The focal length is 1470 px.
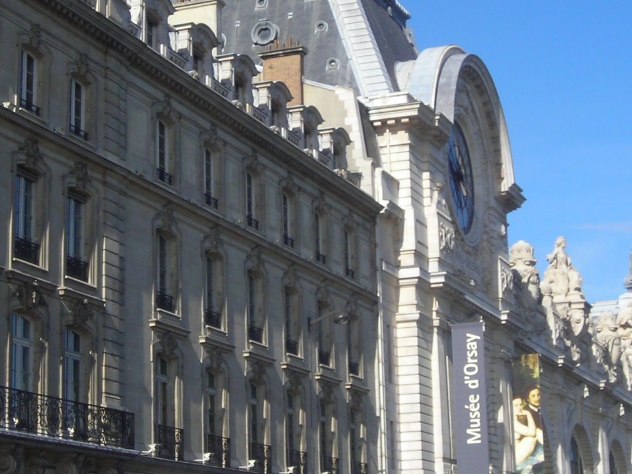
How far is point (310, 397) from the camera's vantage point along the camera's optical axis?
154 feet

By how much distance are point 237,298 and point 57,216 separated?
10112mm

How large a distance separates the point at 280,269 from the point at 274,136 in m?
4.16

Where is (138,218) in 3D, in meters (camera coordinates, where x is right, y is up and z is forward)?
(-4.55, 0.47, 37.66)

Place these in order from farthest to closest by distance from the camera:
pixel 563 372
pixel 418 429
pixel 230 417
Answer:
pixel 563 372, pixel 418 429, pixel 230 417

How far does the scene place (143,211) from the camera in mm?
37971

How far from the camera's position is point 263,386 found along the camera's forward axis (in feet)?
143

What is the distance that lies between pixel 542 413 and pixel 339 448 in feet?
80.9

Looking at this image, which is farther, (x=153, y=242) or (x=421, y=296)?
(x=421, y=296)

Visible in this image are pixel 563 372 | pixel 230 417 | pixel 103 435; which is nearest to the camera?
pixel 103 435

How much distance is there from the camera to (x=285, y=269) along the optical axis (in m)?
46.3

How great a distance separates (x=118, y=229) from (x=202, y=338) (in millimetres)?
5164

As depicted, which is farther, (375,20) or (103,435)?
(375,20)

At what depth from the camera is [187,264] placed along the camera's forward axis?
4012 centimetres

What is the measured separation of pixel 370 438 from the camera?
2028 inches

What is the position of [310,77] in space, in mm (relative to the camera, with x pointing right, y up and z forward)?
(-244, 6586, 60664)

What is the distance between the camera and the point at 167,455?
3731 centimetres

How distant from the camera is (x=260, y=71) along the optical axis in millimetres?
53461

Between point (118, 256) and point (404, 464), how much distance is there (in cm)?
2101

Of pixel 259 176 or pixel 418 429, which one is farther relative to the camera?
pixel 418 429

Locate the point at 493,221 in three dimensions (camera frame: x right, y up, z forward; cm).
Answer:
(827, 72, 6883)

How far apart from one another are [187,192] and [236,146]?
390 centimetres

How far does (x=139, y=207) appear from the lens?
37776 mm
